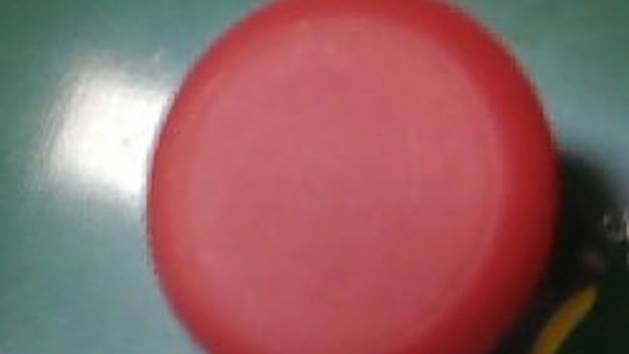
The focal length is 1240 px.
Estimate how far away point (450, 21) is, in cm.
10.4
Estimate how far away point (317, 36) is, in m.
0.104
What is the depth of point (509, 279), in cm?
9.9
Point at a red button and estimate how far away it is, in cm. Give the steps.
Location: (352, 185)
Edge pixels: (150, 194), (557, 194)
Size in pixels = 557 - 150 = 407 px
Actual size ≈ 3.4 cm
Distance from the camera = focal length · actual size / size in pixels = 1240 · 3.4 / 407 = 10.4 cm
